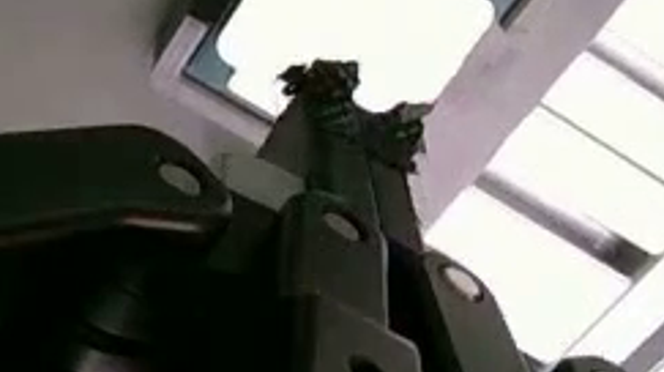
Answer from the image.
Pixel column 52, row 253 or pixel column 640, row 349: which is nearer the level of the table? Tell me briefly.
Pixel column 640, row 349 is lower.
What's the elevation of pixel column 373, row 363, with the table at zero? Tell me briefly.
Its height is 5.6 inches.
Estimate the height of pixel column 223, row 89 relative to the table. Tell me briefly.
Its height is 0.6 inches.
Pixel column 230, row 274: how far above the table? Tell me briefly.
Its height is 4.9 inches.
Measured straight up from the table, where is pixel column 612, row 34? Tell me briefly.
It's 0.0 inches up.
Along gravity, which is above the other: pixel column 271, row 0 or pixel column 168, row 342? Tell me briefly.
It's pixel column 168, row 342.
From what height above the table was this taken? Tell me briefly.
The camera is at 8.5 inches.
